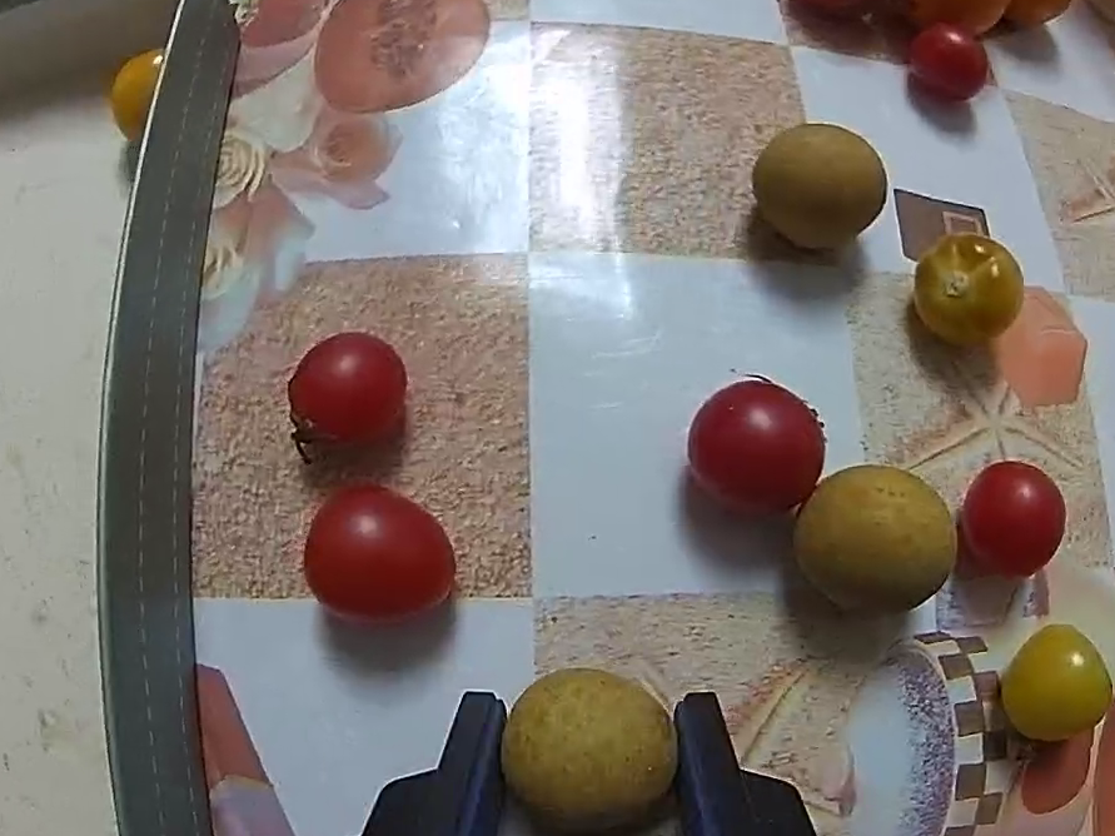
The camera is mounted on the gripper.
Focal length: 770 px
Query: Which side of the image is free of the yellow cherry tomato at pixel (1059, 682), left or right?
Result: Left.
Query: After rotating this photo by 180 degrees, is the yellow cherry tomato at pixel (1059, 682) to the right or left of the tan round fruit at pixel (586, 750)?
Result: Left.
